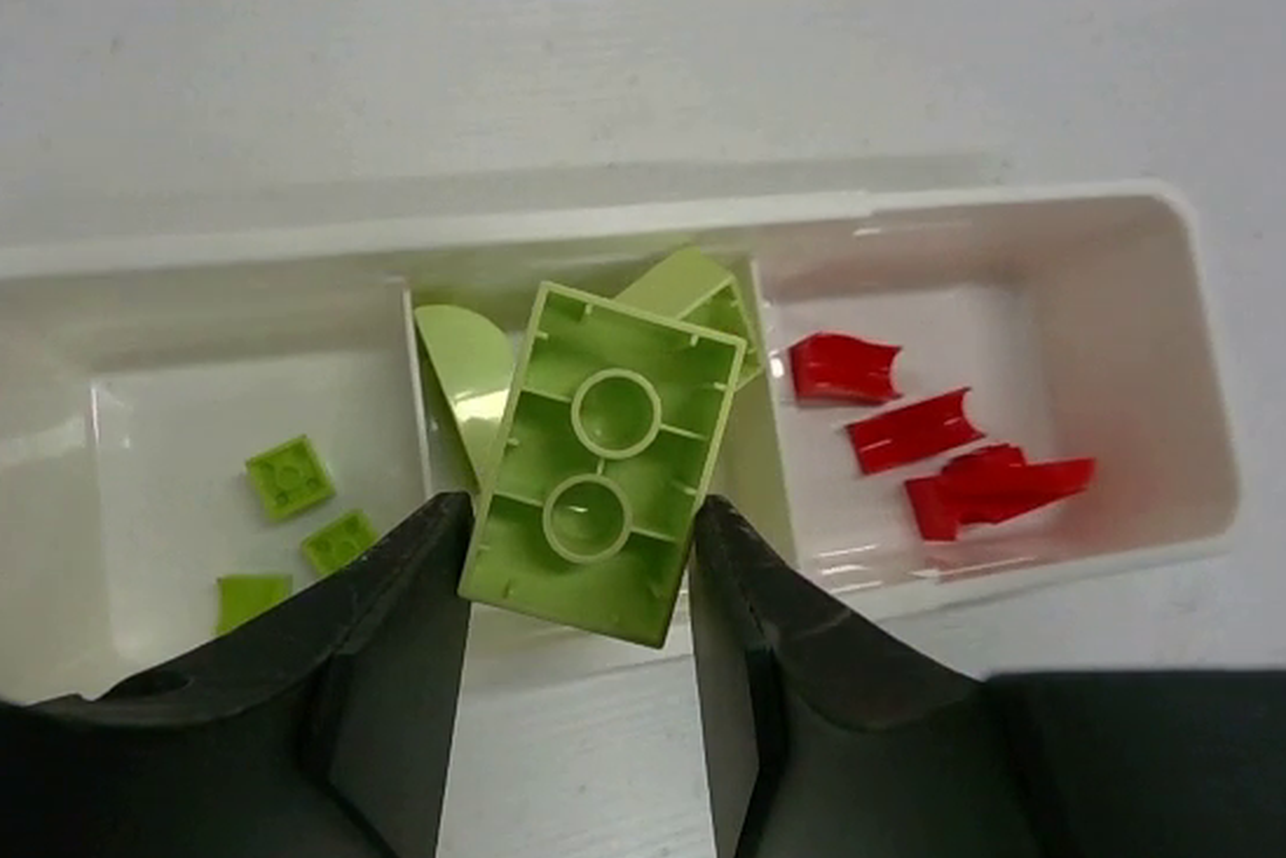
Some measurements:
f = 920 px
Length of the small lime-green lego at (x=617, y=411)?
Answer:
4.7 cm.
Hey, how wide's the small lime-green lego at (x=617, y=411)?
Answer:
3.1 cm.
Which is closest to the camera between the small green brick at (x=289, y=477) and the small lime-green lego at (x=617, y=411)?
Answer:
The small lime-green lego.
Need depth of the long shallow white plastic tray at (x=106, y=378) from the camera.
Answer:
22.5 cm.
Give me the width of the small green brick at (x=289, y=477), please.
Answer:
1.6 cm.
